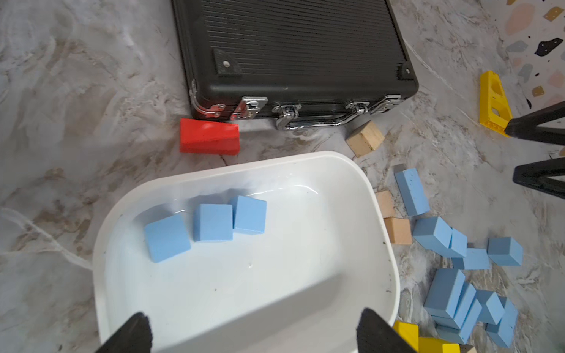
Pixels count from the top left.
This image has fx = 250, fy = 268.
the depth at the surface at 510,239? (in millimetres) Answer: 439
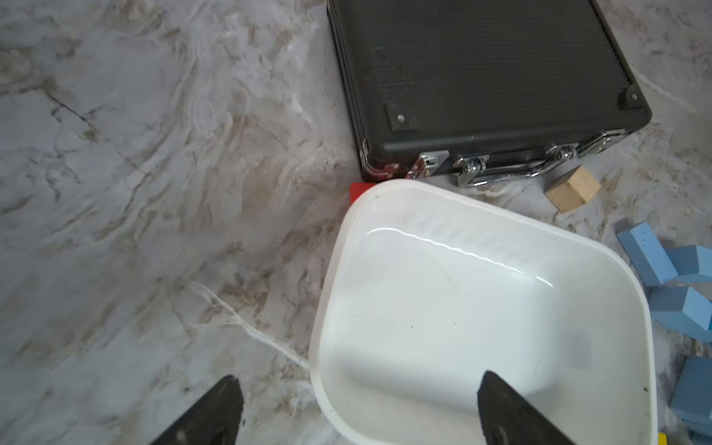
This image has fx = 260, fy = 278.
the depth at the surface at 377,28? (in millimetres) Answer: 239
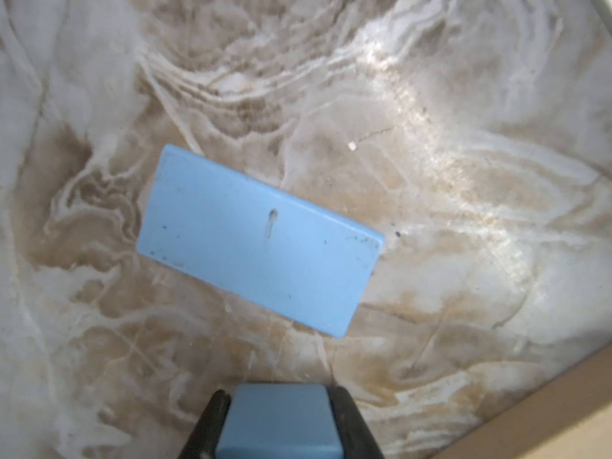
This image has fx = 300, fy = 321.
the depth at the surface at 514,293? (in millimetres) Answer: 93
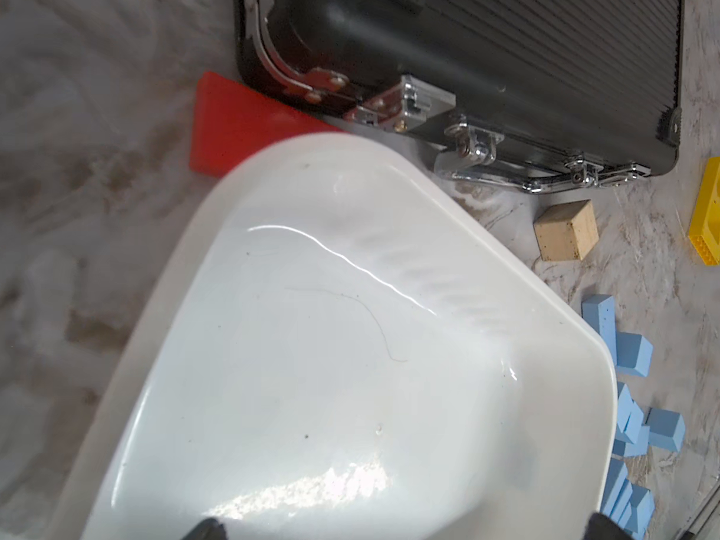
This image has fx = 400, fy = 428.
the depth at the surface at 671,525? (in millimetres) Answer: 467
